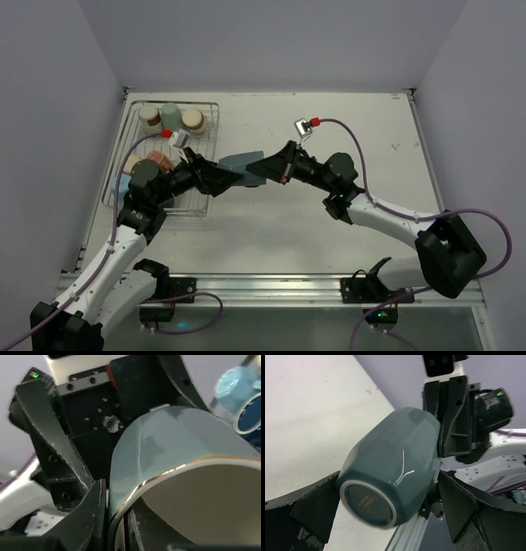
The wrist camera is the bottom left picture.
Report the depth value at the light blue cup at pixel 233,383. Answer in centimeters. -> I'd estimate 46.9 cm.
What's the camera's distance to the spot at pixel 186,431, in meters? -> Close to 0.133 m.
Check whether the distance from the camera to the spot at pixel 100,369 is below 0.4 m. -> Yes
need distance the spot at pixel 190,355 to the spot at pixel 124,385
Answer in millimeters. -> Close to 447 mm.
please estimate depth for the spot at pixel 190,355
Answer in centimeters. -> It's roughly 64.3 cm from the lens.
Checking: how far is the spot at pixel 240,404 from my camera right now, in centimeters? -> Around 47.7 cm.
